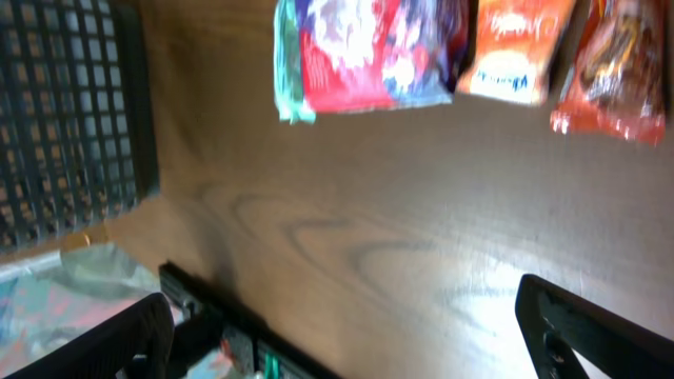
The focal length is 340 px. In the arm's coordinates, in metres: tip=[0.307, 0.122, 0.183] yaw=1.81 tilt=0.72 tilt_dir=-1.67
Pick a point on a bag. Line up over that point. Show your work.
Bag: pixel (369, 53)
Going straight down, the gripper lands at: (508, 195)
Error right in the image ≈ -0.076 m
Error up in the image ≈ 0.094 m
Image right, in the arm's axes = (cos(yaw), sin(yaw)) = (cos(1.81), sin(1.81)) = (-0.237, 0.972)
Image up, in the arm's axes = (-sin(yaw), cos(yaw)) = (-0.972, -0.237)
Move = error right * image right + error up * image up = -0.076 * (-0.237, 0.972) + 0.094 * (-0.972, -0.237) = (-0.073, -0.096) m
Goal = tip + move = (0.307, 0.122) + (-0.073, -0.096) = (0.234, 0.026) m
Length of the move = sqrt((-0.073)^2 + (-0.096)^2) = 0.121 m
Already lined up (within 0.02 m)? 0.121 >= 0.02, so no
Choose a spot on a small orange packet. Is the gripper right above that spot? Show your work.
Small orange packet: pixel (520, 24)
Going straight down, the gripper lands at: (508, 195)
Error right in the image ≈ 0.006 m
Error up in the image ≈ 0.104 m
Image right, in the arm's axes = (cos(yaw), sin(yaw)) = (cos(1.81), sin(1.81)) = (-0.237, 0.972)
Image up, in the arm's axes = (-sin(yaw), cos(yaw)) = (-0.972, -0.237)
Move = error right * image right + error up * image up = 0.006 * (-0.237, 0.972) + 0.104 * (-0.972, -0.237) = (-0.103, -0.019) m
Goal = tip + move = (0.307, 0.122) + (-0.103, -0.019) = (0.204, 0.103) m
Length of the move = sqrt((-0.103)^2 + (-0.019)^2) = 0.105 m
Lined up (within 0.02 m)? 0.105 >= 0.02, so no
